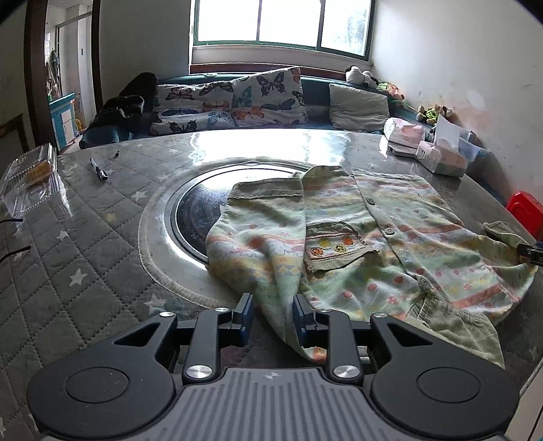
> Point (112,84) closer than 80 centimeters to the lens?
No.
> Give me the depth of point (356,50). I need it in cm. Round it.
230 centimeters, roughly.
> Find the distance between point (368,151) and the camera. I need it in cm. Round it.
54 centimeters from the camera.
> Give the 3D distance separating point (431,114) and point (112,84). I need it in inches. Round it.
~106 inches
